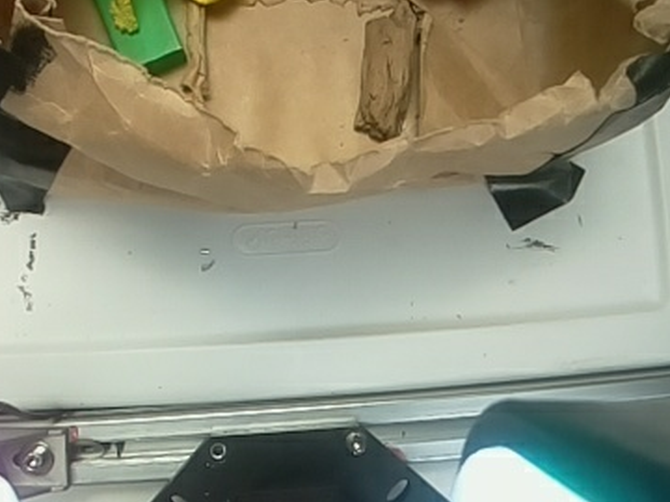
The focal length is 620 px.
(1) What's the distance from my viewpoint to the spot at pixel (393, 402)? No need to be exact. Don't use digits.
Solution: Twenty-eight centimetres.
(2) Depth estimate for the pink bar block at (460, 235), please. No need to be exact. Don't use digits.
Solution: Not in this picture.
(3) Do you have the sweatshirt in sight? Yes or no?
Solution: No.
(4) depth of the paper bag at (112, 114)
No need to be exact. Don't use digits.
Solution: Sixteen centimetres.
